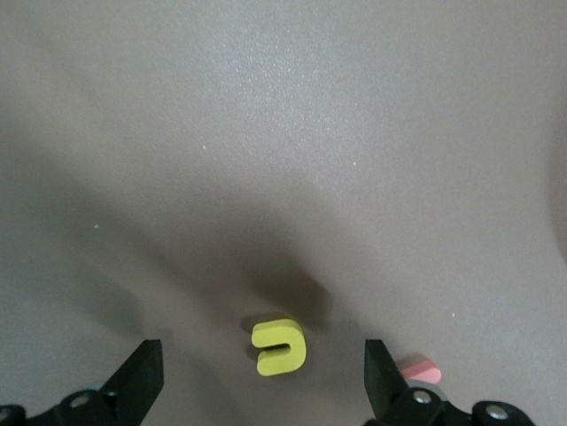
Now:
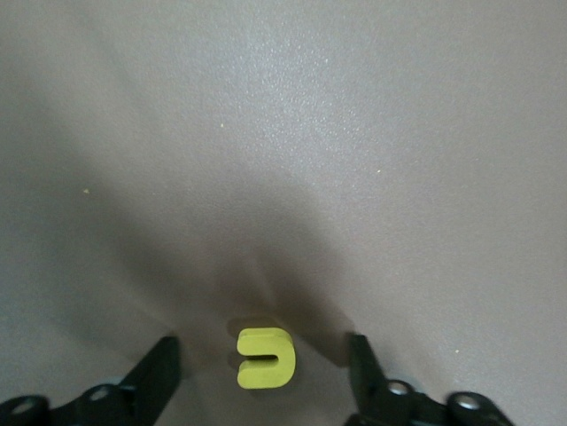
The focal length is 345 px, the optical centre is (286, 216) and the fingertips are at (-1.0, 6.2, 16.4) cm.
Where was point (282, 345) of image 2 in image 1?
[292, 334]
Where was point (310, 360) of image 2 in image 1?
[321, 343]
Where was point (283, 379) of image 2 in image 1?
[297, 363]
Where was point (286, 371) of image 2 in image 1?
[299, 356]
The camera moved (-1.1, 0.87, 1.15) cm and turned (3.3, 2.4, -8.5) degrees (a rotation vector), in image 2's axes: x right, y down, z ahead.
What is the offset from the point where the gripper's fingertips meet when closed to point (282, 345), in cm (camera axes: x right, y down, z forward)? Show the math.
Same point in image 1: (292, 334)
Lens distortion: small
With the camera's turn undone = (292, 334) rotated by (-3.3, -2.4, 8.5) degrees = (258, 355)
Parallax in x = 258 − 282 = -24 px
Pixels from centre = 258 − 286 = -28 px
Depth = (focal length × move right − pixels from centre × move ahead) ÷ parallax = (345 × (-1.1) − (-28) × 1.15) ÷ (-24) = (-379.5 − (-32.2)) ÷ (-24) = -347.3 ÷ (-24) = 14.5 cm
Right of the camera = (x − centre x) × depth ÷ focal length = (282 − 286) × 14.5 ÷ 345 = -0.2 cm
Down from the camera = (y − centre y) × depth ÷ focal length = (345 − 216) × 14.5 ÷ 345 = 5.4 cm
Offset = (right, down, depth) − fingertips = (-0.2, 5.4, 14.5) − (-1.0, 6.2, 16.4) = (0.8, -0.8, -1.9) cm
Between the fingers? yes
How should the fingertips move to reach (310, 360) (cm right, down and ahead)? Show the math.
Same point in image 1: (321, 343)
Lens distortion: small
With the camera's turn undone = (321, 343) rotated by (-3.3, -2.4, 8.5) degrees = (286, 369)
Parallax in x = 286 − 310 = -24 px
Pixels from centre = 286 − 286 = 0 px
Depth = (focal length × move right − pixels from centre × move ahead) ÷ parallax = (345 × (-1.1) − 0 × 1.15) ÷ (-24) = (-379.5 − 0) ÷ (-24) = -379.5 ÷ (-24) = 15.8 cm
Right of the camera = (x − centre x) × depth ÷ focal length = (310 − 286) × 15.8 ÷ 345 = 1.1 cm
Down from the camera = (y − centre y) × depth ÷ focal length = (360 − 216) × 15.8 ÷ 345 = 6.6 cm
Offset = (right, down, depth) − fingertips = (1.1, 6.6, 15.8) − (-1.0, 6.2, 16.4) = (2.1, 0.4, -0.6) cm
Between the fingers? maybe
